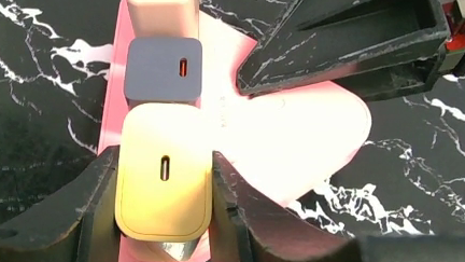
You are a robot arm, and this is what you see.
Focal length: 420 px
**If the yellow plug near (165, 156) is handed over to where the pink socket strip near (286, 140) sits, which way does it travel in the image, right or left?**
right

**If this image had been mistakenly mirrored left-to-right, on which side of the yellow plug would the pink socket strip appear, left or right?**
left

